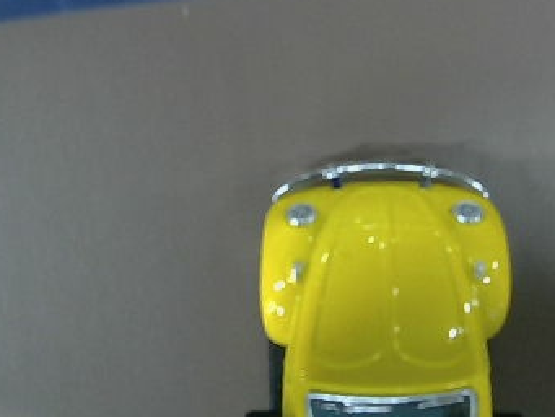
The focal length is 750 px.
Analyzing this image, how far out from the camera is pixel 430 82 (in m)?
0.157

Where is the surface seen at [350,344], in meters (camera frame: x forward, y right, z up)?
(0.139, 0.014, -0.025)

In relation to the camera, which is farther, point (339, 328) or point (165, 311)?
point (165, 311)

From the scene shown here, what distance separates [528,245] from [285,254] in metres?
0.055

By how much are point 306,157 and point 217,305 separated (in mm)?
38

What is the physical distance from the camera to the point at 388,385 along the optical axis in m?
0.137

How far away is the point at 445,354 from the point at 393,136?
4.8 cm

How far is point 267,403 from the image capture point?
174mm

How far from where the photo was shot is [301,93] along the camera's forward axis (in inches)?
6.22

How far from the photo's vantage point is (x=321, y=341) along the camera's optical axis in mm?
140

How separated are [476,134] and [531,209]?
0.068 feet

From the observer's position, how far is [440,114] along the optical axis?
0.158 m

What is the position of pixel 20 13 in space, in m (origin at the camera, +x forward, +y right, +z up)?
(0.158, -0.053, 0.040)

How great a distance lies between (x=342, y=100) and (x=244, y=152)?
0.023 m

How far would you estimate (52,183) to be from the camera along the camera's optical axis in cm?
16.3

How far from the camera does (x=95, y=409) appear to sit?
172 millimetres

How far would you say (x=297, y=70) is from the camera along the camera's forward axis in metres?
0.157

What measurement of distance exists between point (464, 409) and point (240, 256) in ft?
0.188

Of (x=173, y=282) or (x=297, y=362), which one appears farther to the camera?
(x=173, y=282)

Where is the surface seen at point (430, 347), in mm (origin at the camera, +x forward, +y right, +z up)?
(138, 28, -26)

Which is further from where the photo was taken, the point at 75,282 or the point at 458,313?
the point at 75,282
